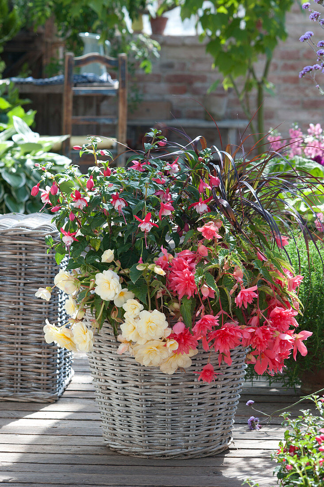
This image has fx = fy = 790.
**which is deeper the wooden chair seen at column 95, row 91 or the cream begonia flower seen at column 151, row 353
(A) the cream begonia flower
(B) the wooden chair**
B

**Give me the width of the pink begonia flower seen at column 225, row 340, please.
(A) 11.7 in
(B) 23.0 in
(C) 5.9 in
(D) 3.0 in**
D

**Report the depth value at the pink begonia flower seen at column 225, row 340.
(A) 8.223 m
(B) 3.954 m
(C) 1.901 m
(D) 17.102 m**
C

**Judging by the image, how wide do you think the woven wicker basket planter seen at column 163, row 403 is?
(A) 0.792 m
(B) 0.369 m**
B

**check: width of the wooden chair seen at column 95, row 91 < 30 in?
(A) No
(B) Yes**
B

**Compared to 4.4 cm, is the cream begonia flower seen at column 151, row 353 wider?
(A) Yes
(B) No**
A

